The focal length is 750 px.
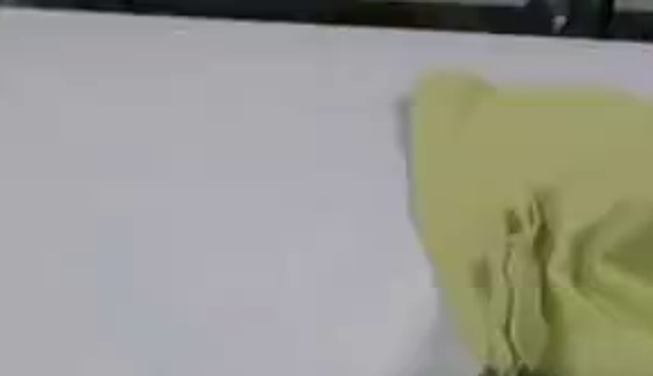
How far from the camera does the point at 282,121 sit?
0.417m

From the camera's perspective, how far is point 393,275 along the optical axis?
0.954ft

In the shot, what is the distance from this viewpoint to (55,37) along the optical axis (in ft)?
1.735

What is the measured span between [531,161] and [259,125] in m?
0.147

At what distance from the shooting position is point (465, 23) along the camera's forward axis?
1211 mm

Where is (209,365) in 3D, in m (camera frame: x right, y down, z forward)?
(-0.036, 0.057, 0.250)

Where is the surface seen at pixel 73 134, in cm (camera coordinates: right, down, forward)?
(-12.3, -2.6, 40.2)

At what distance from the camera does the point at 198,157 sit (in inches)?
14.93

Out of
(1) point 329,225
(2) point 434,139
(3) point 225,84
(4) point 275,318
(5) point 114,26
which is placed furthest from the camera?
(5) point 114,26

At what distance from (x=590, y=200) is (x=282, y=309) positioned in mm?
150

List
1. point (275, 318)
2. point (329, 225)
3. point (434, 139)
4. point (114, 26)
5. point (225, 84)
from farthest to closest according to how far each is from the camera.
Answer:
1. point (114, 26)
2. point (225, 84)
3. point (434, 139)
4. point (329, 225)
5. point (275, 318)

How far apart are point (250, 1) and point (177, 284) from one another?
3.298ft

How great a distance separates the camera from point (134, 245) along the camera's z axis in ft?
1.029

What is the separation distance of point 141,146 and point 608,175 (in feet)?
0.755

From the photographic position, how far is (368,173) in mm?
365

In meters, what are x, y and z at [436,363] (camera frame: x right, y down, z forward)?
(0.037, 0.059, 0.246)

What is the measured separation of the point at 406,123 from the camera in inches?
16.27

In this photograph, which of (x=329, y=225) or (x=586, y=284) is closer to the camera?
(x=586, y=284)

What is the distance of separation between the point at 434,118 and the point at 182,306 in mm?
185

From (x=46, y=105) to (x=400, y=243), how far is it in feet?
0.746

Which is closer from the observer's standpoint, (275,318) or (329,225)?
(275,318)

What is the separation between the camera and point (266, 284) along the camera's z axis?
28.9 cm

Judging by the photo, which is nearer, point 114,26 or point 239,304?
point 239,304
